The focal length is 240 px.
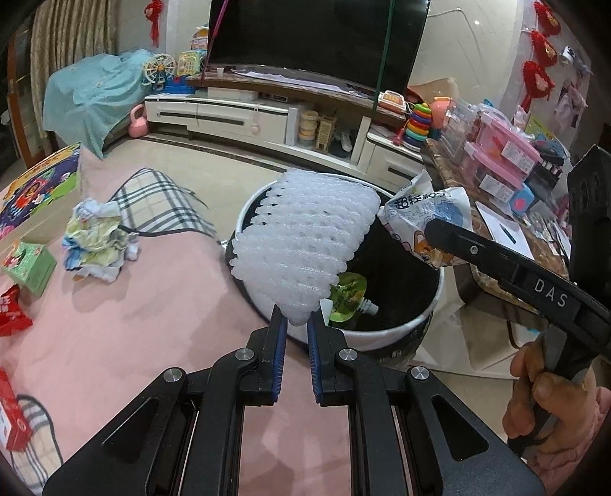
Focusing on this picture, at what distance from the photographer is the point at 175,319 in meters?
0.162

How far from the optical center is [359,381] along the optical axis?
0.063 metres

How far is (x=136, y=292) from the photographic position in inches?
6.67

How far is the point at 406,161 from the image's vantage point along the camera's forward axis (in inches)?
37.99

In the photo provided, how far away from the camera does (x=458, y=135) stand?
1.742 ft

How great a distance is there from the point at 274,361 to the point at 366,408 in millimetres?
37

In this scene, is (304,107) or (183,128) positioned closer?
(304,107)

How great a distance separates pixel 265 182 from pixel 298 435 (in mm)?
1122

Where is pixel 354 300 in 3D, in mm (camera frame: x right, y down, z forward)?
(80, 66, 303)

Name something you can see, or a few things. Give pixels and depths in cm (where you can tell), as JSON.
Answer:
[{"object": "teal sheet", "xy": [95, 91]}, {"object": "desk", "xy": [152, 305], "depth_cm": 16.5}, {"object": "green box", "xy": [28, 263]}, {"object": "red packet", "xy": [12, 311]}, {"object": "long white TV cabinet", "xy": [237, 114], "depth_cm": 112.0}, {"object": "red-and-white carton", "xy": [12, 416]}]

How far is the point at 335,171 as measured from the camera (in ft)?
3.875

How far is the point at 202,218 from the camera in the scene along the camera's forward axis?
267 mm

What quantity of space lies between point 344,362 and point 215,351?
0.113 metres

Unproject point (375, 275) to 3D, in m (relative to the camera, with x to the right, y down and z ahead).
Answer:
(0.111, 0.033, 0.307)

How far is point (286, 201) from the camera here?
0.115m

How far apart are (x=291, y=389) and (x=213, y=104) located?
4.690 ft

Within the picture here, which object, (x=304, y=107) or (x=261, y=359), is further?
(x=304, y=107)
